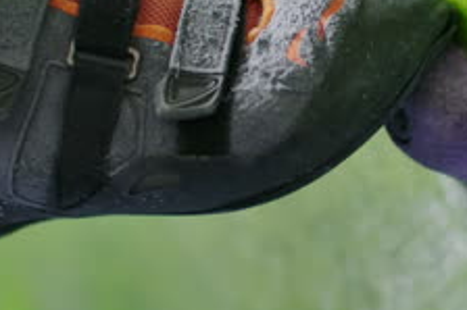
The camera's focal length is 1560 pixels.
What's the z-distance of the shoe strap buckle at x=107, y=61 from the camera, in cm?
Approx. 55.5cm.
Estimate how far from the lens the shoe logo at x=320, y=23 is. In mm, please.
Approx. 551mm.
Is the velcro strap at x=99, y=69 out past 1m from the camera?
No.
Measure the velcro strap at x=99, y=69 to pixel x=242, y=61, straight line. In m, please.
Approx. 0.052m.
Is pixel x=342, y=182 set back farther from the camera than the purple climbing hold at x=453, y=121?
Yes.
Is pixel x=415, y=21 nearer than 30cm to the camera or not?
No.
